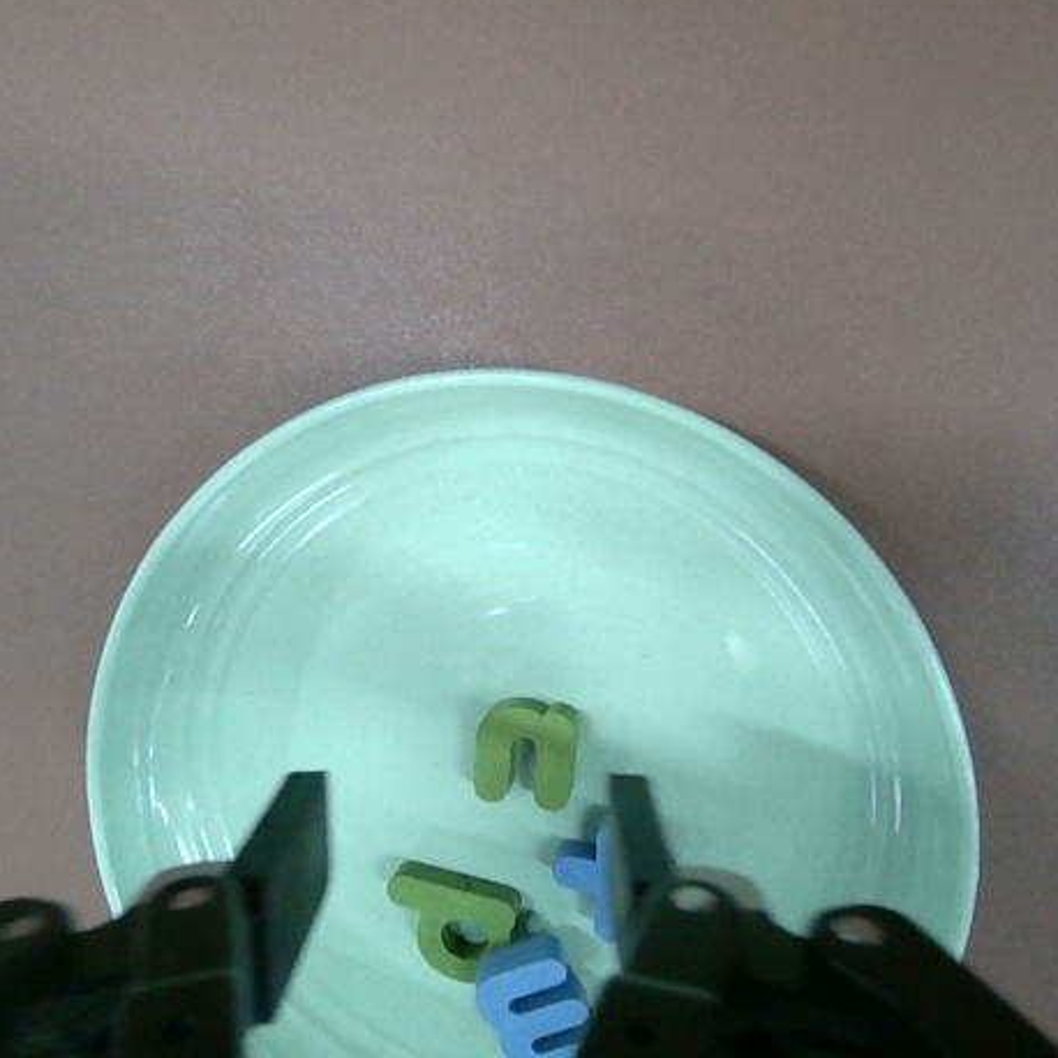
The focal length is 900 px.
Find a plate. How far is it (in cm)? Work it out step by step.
Pixel: (437, 548)
Edge pixels: (91, 799), (916, 612)
Size in the image = √((916 - 91)² + (799 - 612)²) = 846 px
Physical size ≈ 19.1 cm
Depth = focal length × physical size / size in the image = 900 × 19.1 / 846 = 20.3 cm
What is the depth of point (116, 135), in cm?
22.3
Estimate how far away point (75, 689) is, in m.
0.24
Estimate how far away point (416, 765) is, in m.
0.22
